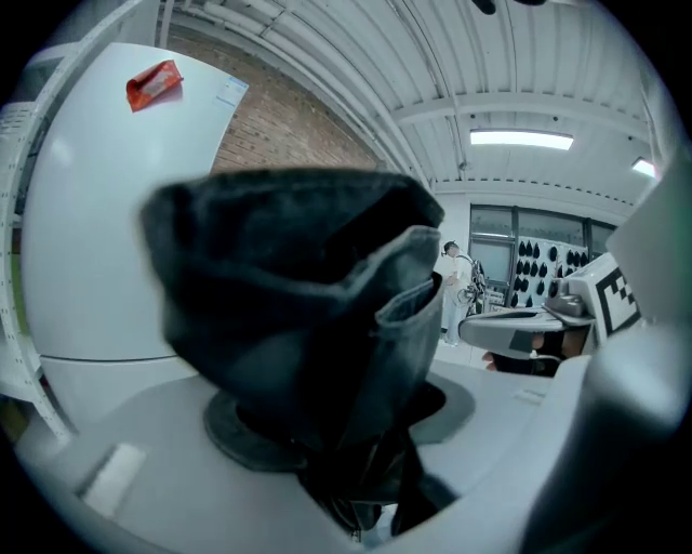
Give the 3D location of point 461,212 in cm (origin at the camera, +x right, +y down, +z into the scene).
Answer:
(229.2, -122.5, 266.4)

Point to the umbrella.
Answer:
(291, 326)

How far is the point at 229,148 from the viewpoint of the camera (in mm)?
727

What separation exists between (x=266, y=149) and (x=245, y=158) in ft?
0.567

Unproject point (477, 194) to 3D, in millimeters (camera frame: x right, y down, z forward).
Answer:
(2537, -1540, 2392)

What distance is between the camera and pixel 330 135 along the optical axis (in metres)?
1.291

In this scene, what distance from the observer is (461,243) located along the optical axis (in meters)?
2.672

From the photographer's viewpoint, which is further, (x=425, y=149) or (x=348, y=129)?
(x=425, y=149)

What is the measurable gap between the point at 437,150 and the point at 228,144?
2736 mm

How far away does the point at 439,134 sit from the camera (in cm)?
163.0

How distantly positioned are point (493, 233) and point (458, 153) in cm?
172.3

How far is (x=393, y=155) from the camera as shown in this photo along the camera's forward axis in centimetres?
184.2

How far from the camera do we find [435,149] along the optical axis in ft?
6.394

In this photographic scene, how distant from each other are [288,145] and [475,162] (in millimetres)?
2895

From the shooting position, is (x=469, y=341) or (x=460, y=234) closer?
(x=469, y=341)

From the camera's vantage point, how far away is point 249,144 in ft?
2.649

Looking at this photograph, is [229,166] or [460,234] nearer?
[229,166]

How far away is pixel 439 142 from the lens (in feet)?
5.802
